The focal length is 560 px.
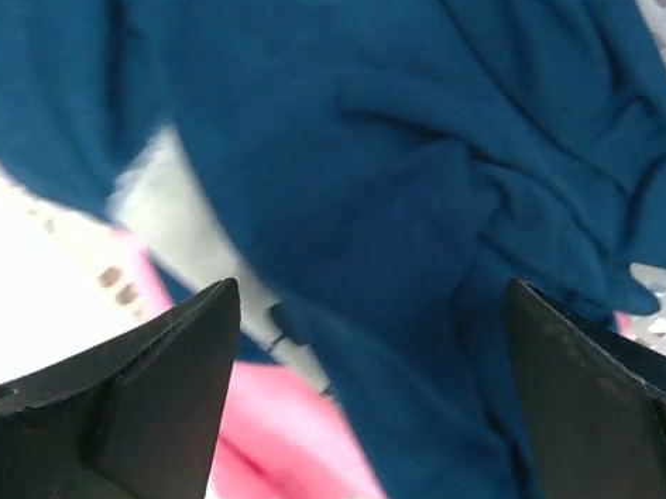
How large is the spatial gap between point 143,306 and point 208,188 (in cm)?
9.1

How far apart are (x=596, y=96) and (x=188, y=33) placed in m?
0.118

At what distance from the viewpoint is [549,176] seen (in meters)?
0.161

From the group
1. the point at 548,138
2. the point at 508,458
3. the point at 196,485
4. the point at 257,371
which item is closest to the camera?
the point at 196,485

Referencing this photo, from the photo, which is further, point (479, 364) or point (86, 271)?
point (86, 271)

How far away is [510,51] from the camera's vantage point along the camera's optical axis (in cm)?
16.0

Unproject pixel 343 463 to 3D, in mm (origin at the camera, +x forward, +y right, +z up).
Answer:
(202, 4, -76)

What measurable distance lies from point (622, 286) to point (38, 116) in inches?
7.30

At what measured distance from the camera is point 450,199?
0.495 feet

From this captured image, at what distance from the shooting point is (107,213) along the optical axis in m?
0.163

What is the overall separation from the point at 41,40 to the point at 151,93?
3.2cm

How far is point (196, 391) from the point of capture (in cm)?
11.8

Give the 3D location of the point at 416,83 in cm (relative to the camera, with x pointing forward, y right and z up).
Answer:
(15.2, 2.3, 4.6)

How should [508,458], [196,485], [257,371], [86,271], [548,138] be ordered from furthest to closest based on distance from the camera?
[86,271] > [257,371] > [548,138] > [508,458] > [196,485]

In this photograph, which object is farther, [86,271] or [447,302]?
[86,271]

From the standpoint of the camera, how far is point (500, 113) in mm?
158

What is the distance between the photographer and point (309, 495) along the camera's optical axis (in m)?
0.212

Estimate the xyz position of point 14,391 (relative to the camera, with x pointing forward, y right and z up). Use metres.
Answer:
(0.080, -0.044, -0.019)

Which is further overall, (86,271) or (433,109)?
(86,271)

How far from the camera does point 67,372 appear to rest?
89mm

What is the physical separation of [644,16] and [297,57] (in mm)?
105

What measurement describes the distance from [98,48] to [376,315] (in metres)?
0.100

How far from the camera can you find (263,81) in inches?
5.80
